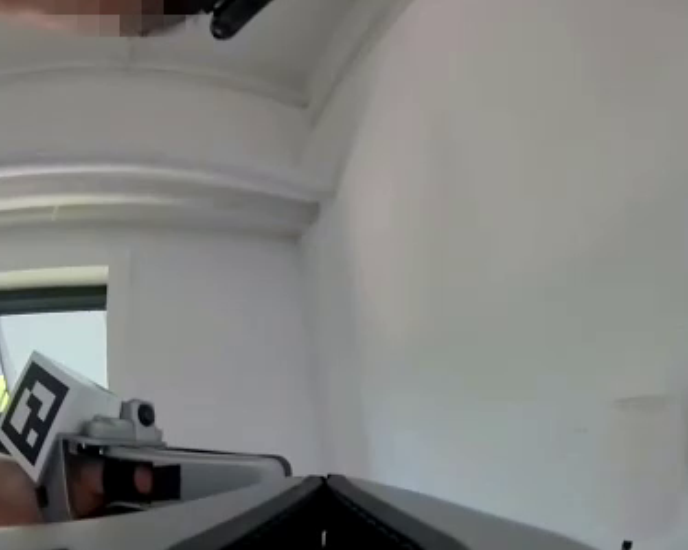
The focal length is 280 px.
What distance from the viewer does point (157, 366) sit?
3.648 feet

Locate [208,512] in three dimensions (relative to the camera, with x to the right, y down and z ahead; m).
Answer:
(-0.043, 0.072, 0.061)

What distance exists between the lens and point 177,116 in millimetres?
1587

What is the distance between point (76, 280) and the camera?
1166mm

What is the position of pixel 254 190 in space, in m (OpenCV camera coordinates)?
(-0.409, -0.406, 1.287)

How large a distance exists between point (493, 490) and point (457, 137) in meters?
0.968

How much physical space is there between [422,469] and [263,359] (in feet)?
3.160

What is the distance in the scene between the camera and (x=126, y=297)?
1144 mm

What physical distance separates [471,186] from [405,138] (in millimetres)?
355

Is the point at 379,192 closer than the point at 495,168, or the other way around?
the point at 495,168

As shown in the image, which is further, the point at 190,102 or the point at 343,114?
the point at 190,102

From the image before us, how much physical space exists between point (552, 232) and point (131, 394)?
1.640 metres

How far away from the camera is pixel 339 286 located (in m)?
1.282

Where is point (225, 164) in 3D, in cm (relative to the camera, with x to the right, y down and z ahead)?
(-49.7, -49.0, 114.9)

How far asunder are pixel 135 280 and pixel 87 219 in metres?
0.420

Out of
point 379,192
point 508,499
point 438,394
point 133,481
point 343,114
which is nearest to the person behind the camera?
point 133,481

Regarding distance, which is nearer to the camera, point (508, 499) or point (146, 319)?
point (508, 499)

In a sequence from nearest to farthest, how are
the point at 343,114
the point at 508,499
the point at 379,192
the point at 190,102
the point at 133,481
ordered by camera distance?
the point at 133,481 < the point at 508,499 < the point at 379,192 < the point at 343,114 < the point at 190,102

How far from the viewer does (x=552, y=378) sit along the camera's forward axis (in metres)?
0.490

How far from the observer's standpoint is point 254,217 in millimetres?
1442

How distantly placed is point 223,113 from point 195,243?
3.282 feet

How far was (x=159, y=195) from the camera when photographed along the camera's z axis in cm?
113.7

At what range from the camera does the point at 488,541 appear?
0.048 metres
